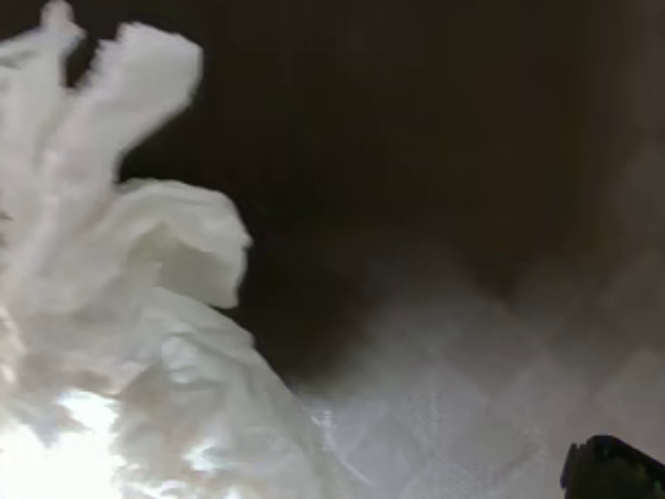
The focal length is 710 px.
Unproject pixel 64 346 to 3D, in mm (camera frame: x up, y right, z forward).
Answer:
(-13, -37, 95)

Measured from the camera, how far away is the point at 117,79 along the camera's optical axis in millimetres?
91

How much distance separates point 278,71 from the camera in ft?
0.376

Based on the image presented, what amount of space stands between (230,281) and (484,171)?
1.93 inches

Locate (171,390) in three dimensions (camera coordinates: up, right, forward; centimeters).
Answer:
(-2.0, -2.3, 10.0)

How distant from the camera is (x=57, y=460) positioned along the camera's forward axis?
0.100m

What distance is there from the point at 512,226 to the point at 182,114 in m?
0.059

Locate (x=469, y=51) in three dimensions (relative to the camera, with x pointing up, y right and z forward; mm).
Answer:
(32, 22, 117)

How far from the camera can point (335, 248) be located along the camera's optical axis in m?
0.122

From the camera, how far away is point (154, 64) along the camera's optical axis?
0.298 ft

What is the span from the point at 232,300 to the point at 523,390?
0.194 feet

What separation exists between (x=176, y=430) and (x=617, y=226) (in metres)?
0.081

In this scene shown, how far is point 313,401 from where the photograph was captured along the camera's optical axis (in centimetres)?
12.7

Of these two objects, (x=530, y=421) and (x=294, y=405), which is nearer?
(x=294, y=405)

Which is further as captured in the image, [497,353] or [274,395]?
[497,353]

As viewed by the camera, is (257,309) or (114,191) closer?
(114,191)

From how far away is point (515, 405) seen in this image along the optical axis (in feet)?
0.428

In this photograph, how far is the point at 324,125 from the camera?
117 millimetres

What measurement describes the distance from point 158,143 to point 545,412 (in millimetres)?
83

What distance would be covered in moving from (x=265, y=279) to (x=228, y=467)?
0.035 meters

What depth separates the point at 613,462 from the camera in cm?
9.0
